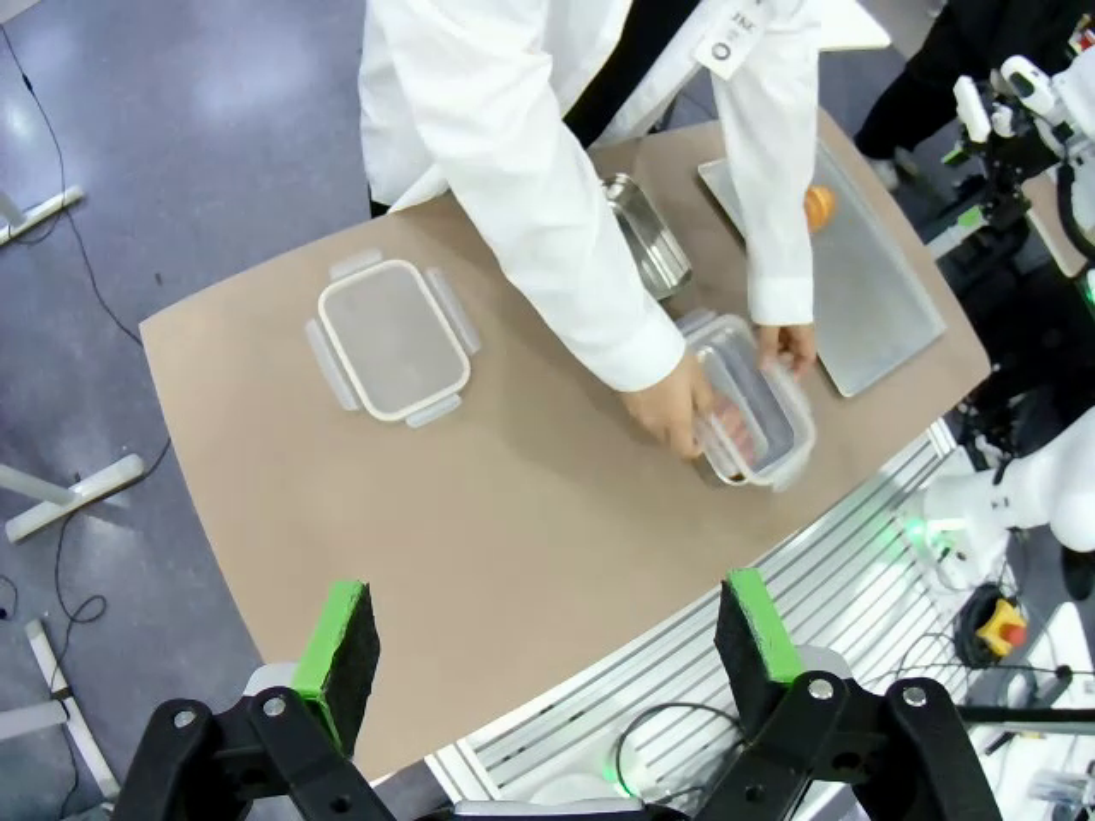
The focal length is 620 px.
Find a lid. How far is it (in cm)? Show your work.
Pixel: (401, 354)
Opposite edges: (342, 364), (443, 313)
Size in the image = √((443 - 342)² + (364 - 313)²) = 113 px
Physical size ≈ 13.2 cm
Distance from the camera = focal length · physical size / size in the image = 620 · 13.2 / 113 = 72.4 cm
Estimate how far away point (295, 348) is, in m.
0.68
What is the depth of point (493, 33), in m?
0.42
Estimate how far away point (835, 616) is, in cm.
86.9
